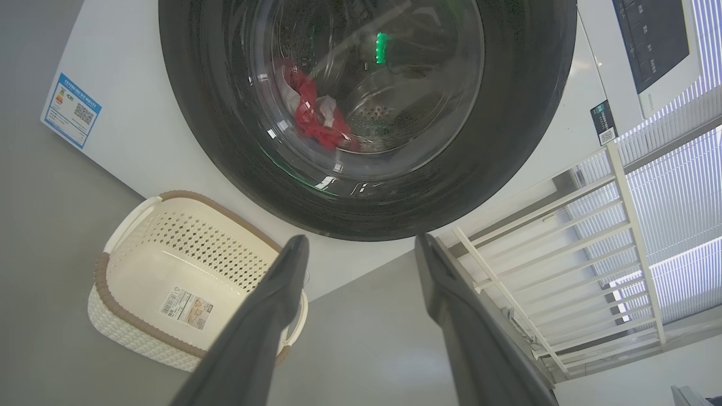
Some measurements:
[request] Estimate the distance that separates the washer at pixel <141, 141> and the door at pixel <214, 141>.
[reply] 158 millimetres
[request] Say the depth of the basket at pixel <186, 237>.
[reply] 516 millimetres
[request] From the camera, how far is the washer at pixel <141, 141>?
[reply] 437 millimetres
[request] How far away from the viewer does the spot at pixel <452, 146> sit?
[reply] 392 millimetres
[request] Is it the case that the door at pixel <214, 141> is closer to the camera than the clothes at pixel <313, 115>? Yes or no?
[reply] yes
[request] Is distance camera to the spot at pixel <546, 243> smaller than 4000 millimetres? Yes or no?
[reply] yes
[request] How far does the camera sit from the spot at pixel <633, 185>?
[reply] 1548 millimetres
